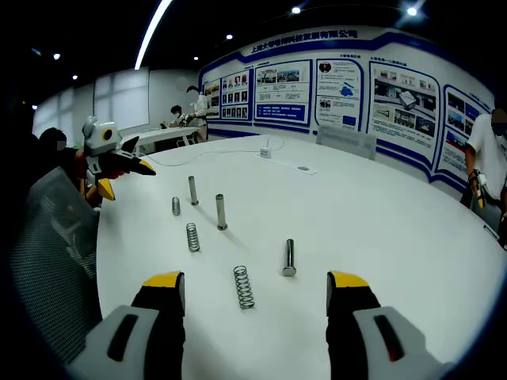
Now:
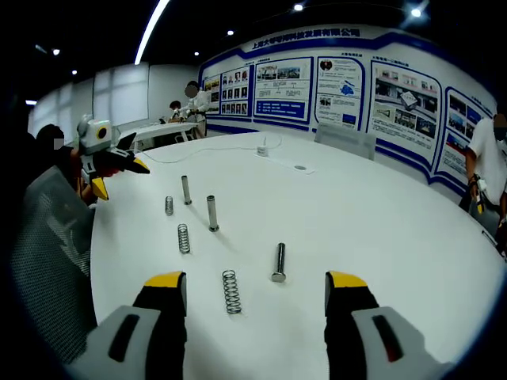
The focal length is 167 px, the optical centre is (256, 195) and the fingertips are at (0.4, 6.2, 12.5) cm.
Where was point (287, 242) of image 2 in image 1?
[294, 239]
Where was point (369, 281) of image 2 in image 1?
[370, 280]
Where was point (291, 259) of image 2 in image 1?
[299, 255]
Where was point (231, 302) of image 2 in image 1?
[244, 296]
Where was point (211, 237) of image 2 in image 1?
[220, 236]
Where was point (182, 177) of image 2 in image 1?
[189, 178]
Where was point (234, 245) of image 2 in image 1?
[243, 242]
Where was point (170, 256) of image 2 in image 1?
[175, 255]
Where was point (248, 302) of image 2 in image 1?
[260, 297]
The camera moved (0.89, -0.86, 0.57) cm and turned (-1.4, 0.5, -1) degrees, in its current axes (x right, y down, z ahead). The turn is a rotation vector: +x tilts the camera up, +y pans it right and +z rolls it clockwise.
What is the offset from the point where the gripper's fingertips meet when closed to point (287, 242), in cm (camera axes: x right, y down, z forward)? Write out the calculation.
In image 1: (294, 239)
Lens distortion: small
Without the rotation = (294, 239) rotated by (1.4, -0.5, 1) degrees = (292, 235)
Parallax in y = 235 - 242 = -7 px, too small to triangulate
Depth by eye: about 23.8 cm
Right of the camera: about 4.5 cm
Down from the camera: about 7.1 cm
From the fingertips = (right, down, depth) - fingertips = (4.5, 7.1, 23.8) - (0.4, 6.2, 12.5) = (4.1, 0.9, 11.3) cm
Between the fingers? no
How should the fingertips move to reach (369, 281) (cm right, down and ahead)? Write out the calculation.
In image 1: (370, 280)
Lens distortion: too large to triangulate
Depth by eye: about 16.6 cm
Right of the camera: about 15.3 cm
Down from the camera: about 11.7 cm
From the fingertips = (right, down, depth) - fingertips = (15.3, 11.7, 16.6) - (0.4, 6.2, 12.5) = (14.9, 5.5, 4.1) cm
Between the fingers? no
